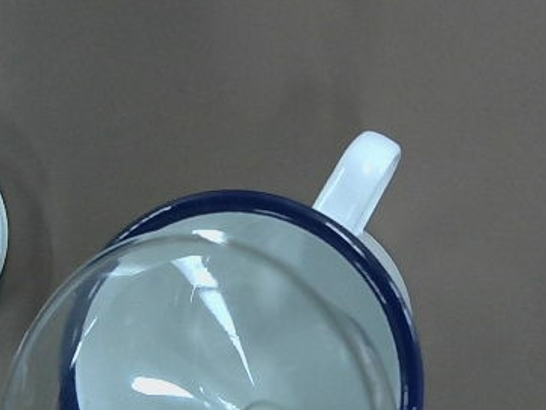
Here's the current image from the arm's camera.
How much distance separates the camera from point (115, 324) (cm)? 21.2 centimeters.
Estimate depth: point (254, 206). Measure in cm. 20.1 centimeters.
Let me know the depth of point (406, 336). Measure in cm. 19.8 centimeters.
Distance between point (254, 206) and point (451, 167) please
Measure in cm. 11.4 centimeters.
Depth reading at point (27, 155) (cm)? 32.7 centimeters.
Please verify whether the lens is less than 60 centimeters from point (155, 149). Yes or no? Yes.
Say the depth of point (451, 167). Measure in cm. 28.3 centimeters.
